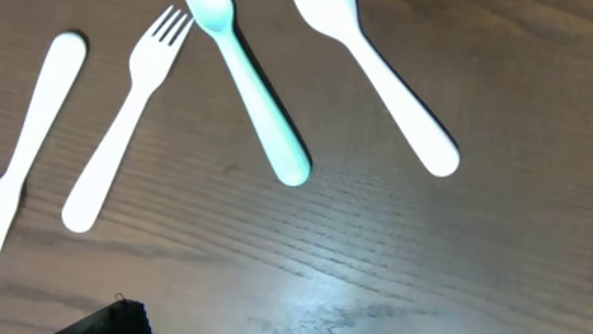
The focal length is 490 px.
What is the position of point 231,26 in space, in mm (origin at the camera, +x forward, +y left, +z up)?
(315, 40, 88)

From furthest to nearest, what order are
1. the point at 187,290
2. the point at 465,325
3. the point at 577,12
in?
1. the point at 187,290
2. the point at 465,325
3. the point at 577,12

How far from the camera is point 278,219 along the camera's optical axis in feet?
1.065

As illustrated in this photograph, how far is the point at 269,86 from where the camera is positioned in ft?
1.039

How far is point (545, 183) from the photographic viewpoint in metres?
0.288

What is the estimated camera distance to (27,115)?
34.8 cm

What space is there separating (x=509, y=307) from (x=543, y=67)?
0.506 ft

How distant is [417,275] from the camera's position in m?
0.310

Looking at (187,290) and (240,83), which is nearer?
(240,83)

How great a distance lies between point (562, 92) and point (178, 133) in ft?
0.802

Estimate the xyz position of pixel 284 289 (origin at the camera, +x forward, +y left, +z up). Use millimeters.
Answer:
(329, 7, -80)

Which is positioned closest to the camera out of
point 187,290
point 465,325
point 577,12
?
point 577,12

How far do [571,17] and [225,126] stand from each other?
22.7cm

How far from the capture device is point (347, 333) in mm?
323

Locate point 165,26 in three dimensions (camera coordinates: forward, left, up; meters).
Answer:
(0.324, 0.082, 0.089)

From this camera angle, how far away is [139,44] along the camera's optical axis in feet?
1.070

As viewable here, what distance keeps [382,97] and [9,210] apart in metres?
0.258

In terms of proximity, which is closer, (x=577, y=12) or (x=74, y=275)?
(x=577, y=12)

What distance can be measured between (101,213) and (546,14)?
12.34 inches

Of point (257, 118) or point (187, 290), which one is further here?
point (187, 290)

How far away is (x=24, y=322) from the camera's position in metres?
0.367

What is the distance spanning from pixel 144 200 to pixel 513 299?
9.82 inches

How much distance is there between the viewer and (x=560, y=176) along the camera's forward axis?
0.286m
